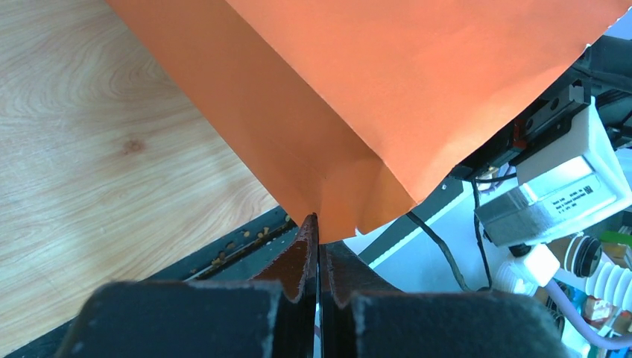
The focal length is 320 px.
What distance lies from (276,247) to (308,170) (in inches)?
10.12

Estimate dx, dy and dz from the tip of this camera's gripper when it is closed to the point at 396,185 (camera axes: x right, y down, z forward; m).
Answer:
(0.026, -0.016, -0.042)

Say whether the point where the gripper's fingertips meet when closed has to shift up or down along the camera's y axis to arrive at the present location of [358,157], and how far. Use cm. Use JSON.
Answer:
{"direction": "up", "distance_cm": 2.6}

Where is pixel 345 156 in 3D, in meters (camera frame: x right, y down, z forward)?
(0.008, -0.009, 0.116)

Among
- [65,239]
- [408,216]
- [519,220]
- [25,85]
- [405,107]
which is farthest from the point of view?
[408,216]

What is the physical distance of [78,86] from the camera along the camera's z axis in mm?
241

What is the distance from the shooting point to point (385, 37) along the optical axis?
11.6cm

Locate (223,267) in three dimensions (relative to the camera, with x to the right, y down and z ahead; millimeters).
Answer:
(-107, 92, 347)

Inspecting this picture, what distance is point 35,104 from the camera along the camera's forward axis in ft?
0.75

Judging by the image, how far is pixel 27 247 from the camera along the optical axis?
24.5 centimetres

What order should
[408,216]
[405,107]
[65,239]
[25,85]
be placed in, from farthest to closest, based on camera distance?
[408,216] > [65,239] > [25,85] > [405,107]

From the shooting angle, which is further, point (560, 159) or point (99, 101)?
point (99, 101)

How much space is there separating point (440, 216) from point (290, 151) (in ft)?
1.50

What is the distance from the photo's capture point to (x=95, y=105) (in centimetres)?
24.9

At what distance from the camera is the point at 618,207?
0.440ft

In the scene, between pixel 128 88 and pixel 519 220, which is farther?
pixel 128 88

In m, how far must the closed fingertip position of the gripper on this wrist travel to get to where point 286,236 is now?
0.24

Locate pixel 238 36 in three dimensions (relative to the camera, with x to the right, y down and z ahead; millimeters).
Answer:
(-31, -54, 118)

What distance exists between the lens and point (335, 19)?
11.5cm

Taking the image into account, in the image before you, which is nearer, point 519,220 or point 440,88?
point 440,88

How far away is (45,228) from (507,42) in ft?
1.07

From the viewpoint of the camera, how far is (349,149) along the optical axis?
0.368 ft

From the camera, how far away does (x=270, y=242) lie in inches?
14.50

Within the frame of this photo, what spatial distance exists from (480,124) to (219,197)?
10.36 inches

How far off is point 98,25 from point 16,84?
0.07 meters

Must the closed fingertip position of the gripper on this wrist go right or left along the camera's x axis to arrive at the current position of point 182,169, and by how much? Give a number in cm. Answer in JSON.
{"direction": "left", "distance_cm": 12.8}

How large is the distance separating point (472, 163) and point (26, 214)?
0.33 m
